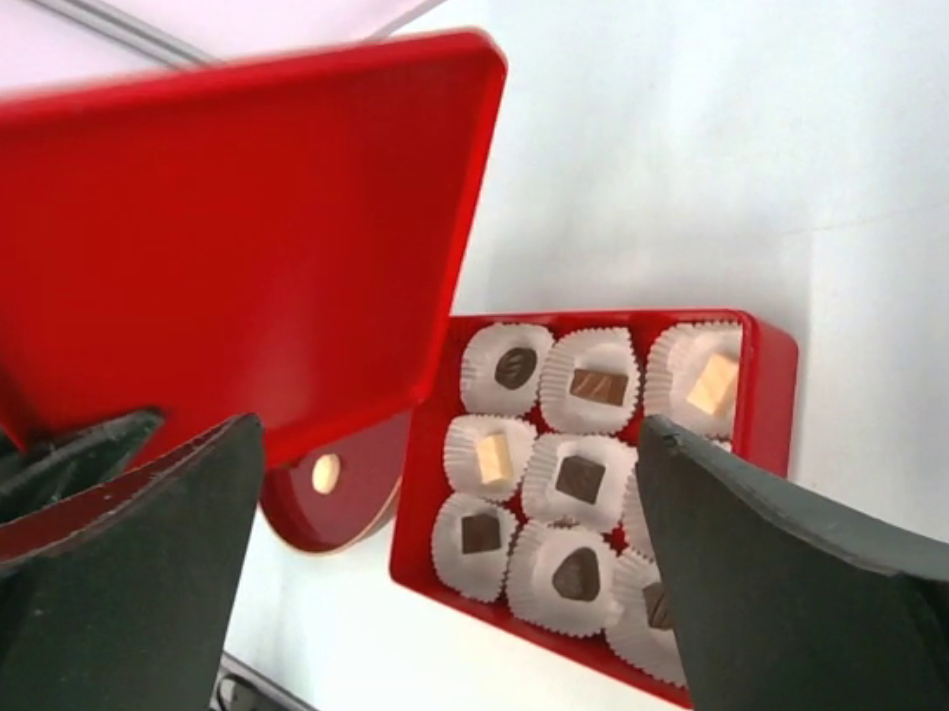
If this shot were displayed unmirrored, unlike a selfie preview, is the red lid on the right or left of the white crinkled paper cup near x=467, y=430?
left
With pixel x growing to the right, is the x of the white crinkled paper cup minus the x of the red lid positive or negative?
positive
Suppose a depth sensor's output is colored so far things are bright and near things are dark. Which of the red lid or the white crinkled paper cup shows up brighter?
the white crinkled paper cup
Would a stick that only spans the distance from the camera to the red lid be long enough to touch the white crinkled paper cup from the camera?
no
